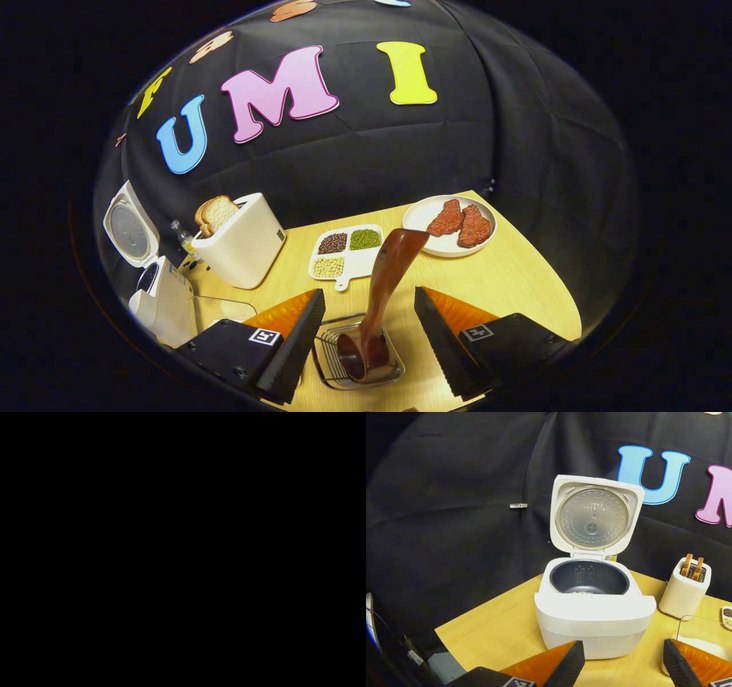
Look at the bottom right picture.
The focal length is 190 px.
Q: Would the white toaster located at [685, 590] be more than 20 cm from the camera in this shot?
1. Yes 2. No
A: 1. Yes
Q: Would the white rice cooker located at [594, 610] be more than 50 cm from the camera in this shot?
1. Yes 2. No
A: 2. No
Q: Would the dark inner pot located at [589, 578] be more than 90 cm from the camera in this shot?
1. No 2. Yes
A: 1. No
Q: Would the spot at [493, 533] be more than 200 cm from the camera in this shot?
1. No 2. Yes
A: 1. No
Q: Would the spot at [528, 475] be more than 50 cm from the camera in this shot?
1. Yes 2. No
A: 1. Yes
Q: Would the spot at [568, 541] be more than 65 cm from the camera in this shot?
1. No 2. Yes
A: 1. No
